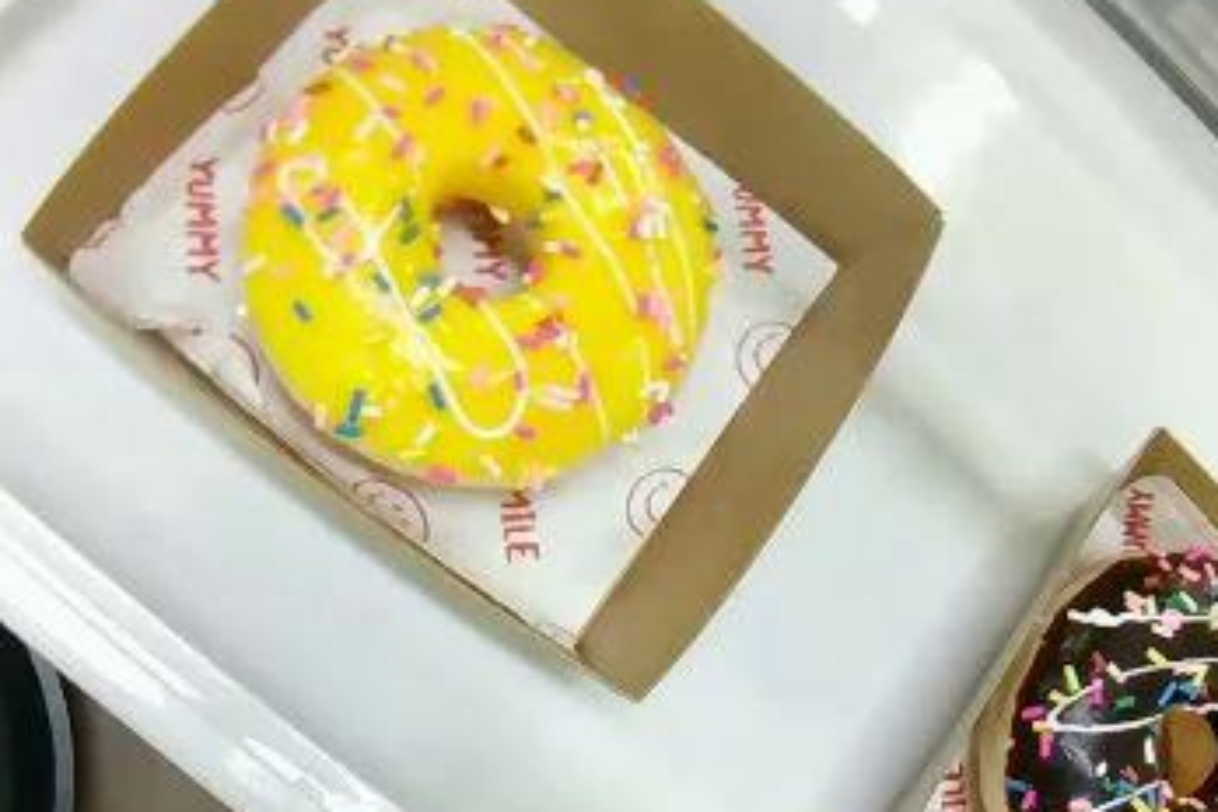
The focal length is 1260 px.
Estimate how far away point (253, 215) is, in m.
0.224
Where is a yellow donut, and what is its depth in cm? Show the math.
Location: (449, 383)
Endpoints: (364, 45), (583, 460)
Apparent size = sqrt((583 - 364)^2 + (460 - 45)^2) = 469 px
Real size ≈ 9.0 cm
Distance from the camera = focal length * real size / apparent size = 1260 * 9.0 / 469 = 24.2 cm
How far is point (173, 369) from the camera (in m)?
0.233
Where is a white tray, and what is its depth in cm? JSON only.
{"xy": [29, 446], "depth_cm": 23.2}
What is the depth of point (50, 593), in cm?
21.5
